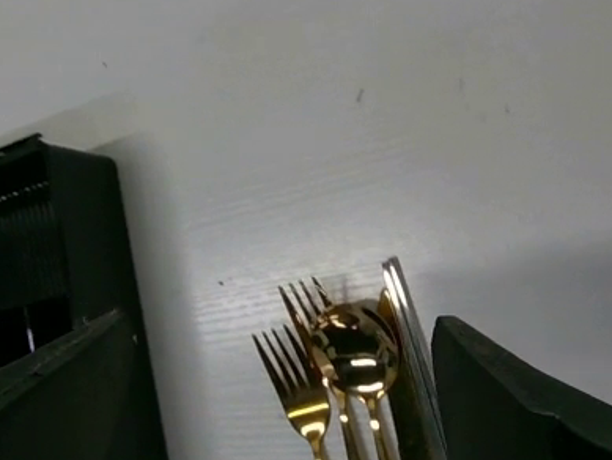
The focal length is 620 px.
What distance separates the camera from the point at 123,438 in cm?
30.1

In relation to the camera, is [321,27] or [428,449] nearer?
[428,449]

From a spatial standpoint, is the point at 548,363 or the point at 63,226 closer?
the point at 548,363

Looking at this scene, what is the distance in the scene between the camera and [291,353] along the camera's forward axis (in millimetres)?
302

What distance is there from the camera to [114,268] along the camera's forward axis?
0.323 m

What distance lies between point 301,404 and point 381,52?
0.562ft

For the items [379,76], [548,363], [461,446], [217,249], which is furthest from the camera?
[217,249]

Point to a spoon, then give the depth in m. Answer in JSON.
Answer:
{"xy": [353, 345], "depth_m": 0.262}

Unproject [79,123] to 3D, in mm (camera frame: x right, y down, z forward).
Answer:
(-131, -61, 357)

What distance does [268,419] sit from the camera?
1.006 feet

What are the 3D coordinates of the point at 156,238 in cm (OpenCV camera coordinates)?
(-8.1, 0.5, 33.5)

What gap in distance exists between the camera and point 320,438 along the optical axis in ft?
0.969

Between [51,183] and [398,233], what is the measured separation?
0.551 ft

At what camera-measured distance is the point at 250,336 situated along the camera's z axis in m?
0.312

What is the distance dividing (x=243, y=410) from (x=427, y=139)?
0.531 feet

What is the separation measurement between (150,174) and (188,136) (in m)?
0.031

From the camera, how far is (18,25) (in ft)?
1.234

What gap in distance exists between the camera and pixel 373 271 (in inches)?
11.34
